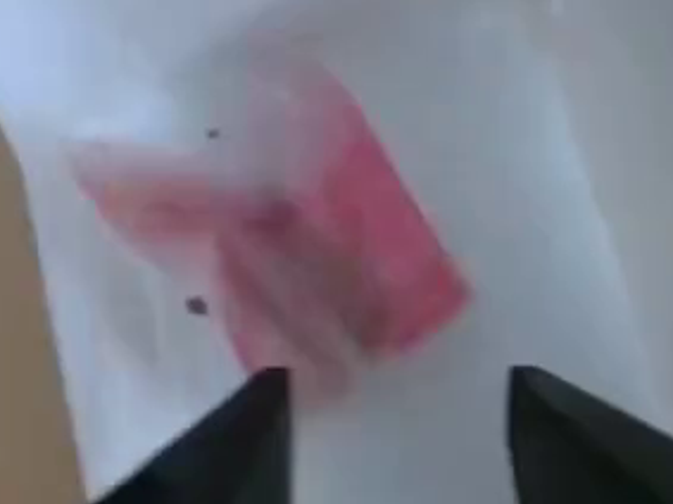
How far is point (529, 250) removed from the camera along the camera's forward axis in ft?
0.669

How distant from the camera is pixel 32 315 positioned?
212 millimetres

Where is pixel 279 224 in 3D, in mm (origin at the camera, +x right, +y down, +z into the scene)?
(-15, -7, 205)

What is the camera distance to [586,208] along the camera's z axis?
207mm

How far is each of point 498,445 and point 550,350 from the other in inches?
1.11

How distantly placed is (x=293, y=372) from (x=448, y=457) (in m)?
0.045

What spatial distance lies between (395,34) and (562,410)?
0.146 m

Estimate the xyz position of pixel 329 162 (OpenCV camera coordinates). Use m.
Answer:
(-0.002, -0.023, 0.204)

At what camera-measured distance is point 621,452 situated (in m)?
0.076

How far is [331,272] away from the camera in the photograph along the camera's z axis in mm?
203

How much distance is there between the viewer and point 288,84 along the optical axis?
209mm

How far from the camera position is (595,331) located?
20.1 cm

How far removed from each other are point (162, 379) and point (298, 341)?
3.7 centimetres

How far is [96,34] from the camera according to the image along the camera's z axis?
7.07 inches
